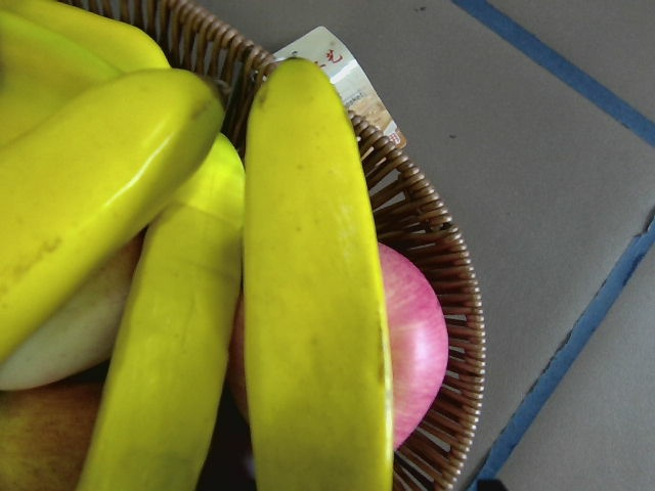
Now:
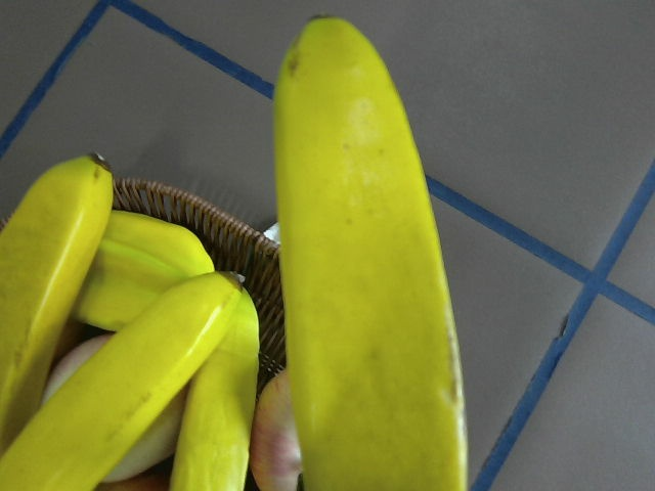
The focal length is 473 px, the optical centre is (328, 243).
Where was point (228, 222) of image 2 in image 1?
[206, 22]
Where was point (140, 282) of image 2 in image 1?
[63, 89]
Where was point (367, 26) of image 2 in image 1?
out of view
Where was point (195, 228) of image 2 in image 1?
[156, 35]
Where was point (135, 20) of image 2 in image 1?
out of view
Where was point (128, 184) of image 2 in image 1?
out of view
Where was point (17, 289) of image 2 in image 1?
out of view
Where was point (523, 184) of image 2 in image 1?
[615, 26]
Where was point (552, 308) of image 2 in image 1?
[636, 195]
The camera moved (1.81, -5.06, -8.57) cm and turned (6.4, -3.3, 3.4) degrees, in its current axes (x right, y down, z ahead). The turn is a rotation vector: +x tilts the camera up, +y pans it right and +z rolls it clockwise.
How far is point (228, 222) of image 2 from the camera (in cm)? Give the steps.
Match in image 1: (206, 22)
Lens distortion: small
Without the rotation = (206, 22) rotated by (-6.4, 3.3, -3.4) degrees = (229, 92)
Parallax in y = 92 - 222 = -130 px
Pixels from centre = 92 - 243 = -151 px
Depth = (focal length · move down - pixels from centre · move ahead) / parallax = (473 · (-5.06) - (-151) · (-8.57)) / (-130) = (-2393.38 - 1294.07) / (-130) = -3687.45 / (-130) = 28.4 cm
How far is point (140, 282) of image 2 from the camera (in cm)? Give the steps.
Match in image 1: (63, 89)
Lens distortion: small
Without the rotation = (63, 89) rotated by (-6.4, 3.3, -3.4) degrees = (98, 163)
Parallax in y = 163 - 282 = -119 px
Pixels from centre = 163 - 243 = -80 px
Depth = (focal length · move down - pixels from centre · move ahead) / parallax = (473 · (-5.06) - (-80) · (-8.57)) / (-119) = (-2393.38 - 685.6) / (-119) = -3078.98 / (-119) = 25.9 cm
